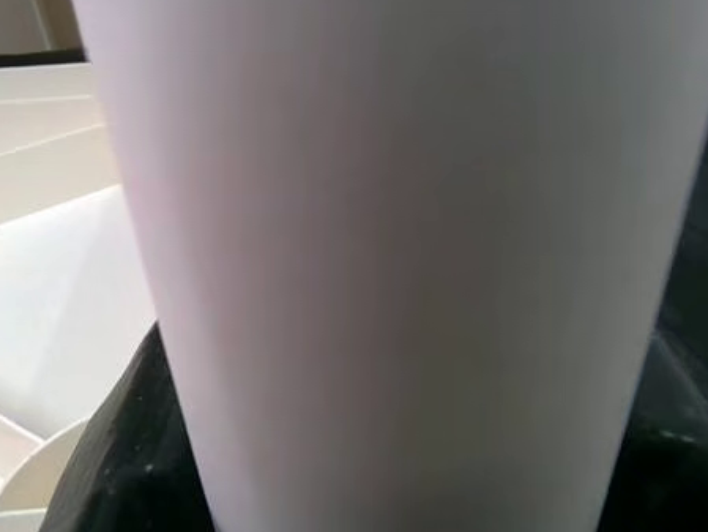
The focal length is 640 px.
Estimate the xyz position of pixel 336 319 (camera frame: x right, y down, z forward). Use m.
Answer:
(-0.001, 0.004, 0.052)

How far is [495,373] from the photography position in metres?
0.056

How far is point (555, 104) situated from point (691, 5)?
0.012 metres

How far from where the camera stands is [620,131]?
4.8 cm

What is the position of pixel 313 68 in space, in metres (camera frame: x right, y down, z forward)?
(-0.003, -0.014, 0.043)

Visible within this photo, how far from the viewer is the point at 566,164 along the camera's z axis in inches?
1.88

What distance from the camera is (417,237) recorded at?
0.049 meters

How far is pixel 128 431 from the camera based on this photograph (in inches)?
2.42

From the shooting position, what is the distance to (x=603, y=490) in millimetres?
64

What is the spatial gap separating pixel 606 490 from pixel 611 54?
42mm

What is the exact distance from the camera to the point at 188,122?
0.048 meters

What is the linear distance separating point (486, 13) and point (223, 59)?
0.72 inches

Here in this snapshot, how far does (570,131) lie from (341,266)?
2.0cm

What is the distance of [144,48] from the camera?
47mm

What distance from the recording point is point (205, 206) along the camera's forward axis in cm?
5.1

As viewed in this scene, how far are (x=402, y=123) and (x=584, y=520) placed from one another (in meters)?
0.043

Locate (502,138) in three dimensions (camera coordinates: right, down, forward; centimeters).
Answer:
(1.0, -0.9, 4.5)

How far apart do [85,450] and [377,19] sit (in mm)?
49
